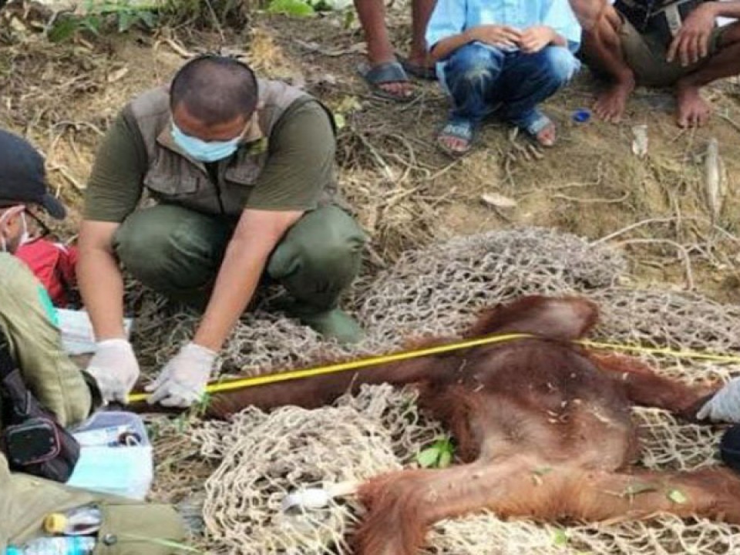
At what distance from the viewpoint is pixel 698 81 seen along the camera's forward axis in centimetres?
520

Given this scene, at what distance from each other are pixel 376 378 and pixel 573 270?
1.02 metres

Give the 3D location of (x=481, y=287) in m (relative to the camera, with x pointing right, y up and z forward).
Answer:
(0.40, -0.04, 4.06)

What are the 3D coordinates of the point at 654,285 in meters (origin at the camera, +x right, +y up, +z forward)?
(1.13, -0.03, 4.50)

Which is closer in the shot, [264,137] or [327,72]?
[264,137]

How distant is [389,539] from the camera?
279cm

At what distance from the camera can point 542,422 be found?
3.35 m

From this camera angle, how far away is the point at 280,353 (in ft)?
12.1

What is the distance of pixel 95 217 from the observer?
3.70 metres

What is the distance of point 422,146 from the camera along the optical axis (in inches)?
195

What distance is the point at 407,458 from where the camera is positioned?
331 centimetres

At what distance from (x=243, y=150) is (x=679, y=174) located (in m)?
2.18

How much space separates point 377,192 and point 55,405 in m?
2.30

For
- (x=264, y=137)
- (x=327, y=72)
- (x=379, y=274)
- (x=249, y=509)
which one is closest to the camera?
(x=249, y=509)

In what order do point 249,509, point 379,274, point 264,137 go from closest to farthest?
point 249,509
point 264,137
point 379,274

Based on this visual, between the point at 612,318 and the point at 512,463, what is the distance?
994 millimetres

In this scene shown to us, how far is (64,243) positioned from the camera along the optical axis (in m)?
4.38

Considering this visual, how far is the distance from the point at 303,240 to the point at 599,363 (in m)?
1.03

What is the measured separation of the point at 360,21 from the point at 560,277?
1902 mm

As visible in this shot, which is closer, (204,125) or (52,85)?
(204,125)

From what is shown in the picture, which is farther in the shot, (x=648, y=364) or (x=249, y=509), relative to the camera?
(x=648, y=364)

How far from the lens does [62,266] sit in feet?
13.1

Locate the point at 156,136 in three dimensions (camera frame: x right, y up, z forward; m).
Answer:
(-0.69, 0.46, 3.64)
